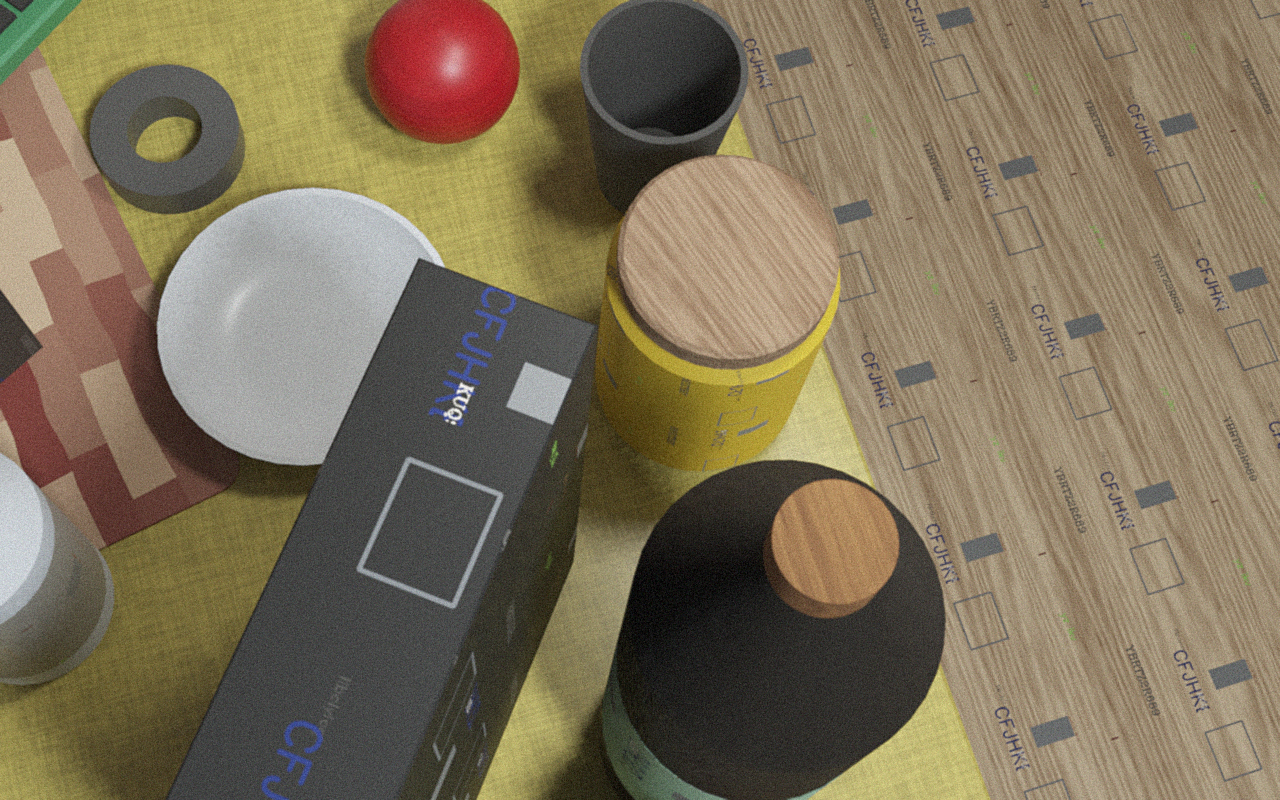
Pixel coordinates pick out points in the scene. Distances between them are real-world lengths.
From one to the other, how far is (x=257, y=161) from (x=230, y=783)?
1.336ft

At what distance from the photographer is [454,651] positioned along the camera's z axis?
0.437 metres

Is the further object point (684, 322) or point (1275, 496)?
point (1275, 496)

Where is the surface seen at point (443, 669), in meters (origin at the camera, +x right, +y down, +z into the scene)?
(-0.049, 0.067, 0.436)

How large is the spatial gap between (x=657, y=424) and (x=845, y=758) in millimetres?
241

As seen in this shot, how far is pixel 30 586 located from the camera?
601 millimetres

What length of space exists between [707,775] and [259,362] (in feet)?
1.030

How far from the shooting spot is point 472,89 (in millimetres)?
730

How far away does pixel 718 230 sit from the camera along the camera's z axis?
627mm

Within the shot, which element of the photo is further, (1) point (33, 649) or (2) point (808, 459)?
(2) point (808, 459)

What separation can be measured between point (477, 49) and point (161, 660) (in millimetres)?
280

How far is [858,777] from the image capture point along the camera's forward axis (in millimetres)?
701

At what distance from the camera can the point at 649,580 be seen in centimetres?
47.5

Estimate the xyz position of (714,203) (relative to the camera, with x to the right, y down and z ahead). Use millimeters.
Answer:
(27, -71, 630)

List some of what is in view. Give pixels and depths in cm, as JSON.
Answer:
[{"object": "bowl", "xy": [284, 317], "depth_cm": 74.2}]

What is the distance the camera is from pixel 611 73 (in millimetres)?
734

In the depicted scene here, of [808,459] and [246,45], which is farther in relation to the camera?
[246,45]

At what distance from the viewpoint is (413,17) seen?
28.63 inches
